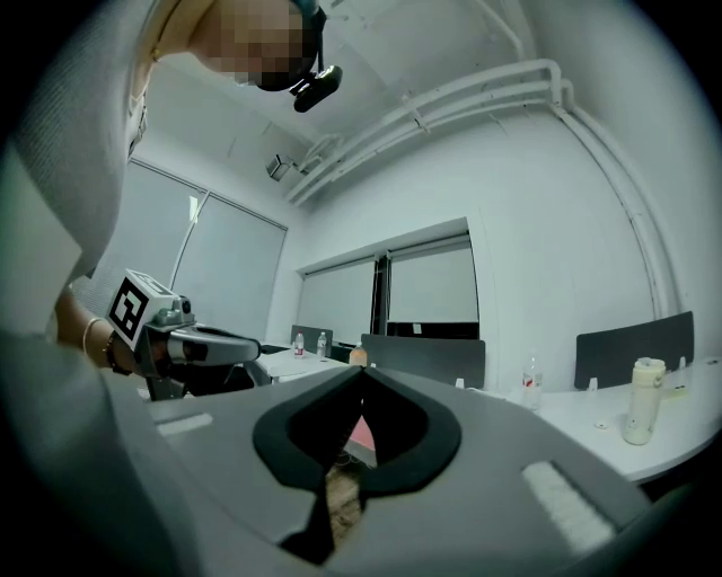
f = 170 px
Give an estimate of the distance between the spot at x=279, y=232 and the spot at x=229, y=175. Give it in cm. 106.0 centimeters
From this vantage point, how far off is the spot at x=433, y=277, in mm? 1234 millimeters
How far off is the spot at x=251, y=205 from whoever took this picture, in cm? 189.9 centimeters
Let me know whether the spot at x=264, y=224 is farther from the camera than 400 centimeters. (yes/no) No
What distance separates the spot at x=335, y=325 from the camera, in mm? 1716 millimeters
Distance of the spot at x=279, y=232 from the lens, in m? 2.207 meters
